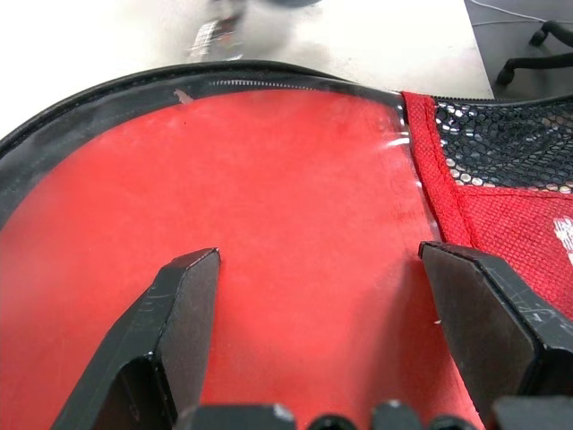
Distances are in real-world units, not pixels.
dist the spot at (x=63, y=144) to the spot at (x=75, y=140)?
about 0.4 centimetres
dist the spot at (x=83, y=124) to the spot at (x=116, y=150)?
about 1.6 centimetres
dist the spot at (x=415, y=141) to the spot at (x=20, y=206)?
about 14.0 centimetres
